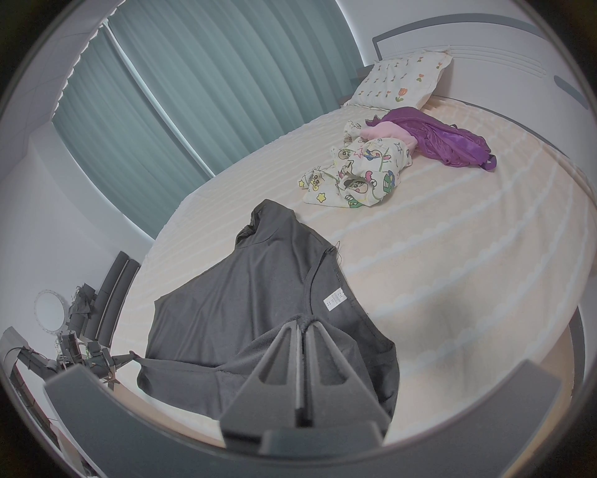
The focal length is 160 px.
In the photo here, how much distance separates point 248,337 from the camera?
231 mm

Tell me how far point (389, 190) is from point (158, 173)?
6.967ft

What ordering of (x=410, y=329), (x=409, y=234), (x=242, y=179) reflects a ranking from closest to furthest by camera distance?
(x=410, y=329) < (x=409, y=234) < (x=242, y=179)

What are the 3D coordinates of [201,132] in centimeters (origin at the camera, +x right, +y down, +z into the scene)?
(-90.2, -99.3, 119.7)

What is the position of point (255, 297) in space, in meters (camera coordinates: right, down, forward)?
(-0.076, 0.102, 0.269)

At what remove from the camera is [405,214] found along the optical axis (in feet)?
0.83

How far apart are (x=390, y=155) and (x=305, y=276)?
11.38 inches

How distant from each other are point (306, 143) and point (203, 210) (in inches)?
24.21

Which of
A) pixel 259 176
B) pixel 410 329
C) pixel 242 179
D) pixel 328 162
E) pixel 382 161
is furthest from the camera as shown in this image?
pixel 242 179

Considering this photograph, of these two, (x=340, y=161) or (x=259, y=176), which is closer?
(x=340, y=161)

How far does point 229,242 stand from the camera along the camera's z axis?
439mm

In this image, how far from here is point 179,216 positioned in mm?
973

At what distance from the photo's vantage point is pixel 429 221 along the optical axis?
222 mm

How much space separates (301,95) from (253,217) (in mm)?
1392

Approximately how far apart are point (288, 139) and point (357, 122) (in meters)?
0.45

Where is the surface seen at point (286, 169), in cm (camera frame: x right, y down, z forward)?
(-4.6, -27.3, 59.9)

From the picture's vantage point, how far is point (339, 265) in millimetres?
252

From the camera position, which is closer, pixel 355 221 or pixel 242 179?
pixel 355 221

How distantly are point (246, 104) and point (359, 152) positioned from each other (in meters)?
1.40

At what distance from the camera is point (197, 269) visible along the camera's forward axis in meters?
0.43

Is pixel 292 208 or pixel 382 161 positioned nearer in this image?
pixel 382 161

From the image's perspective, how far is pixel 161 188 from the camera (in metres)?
1.48

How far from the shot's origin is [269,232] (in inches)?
14.52
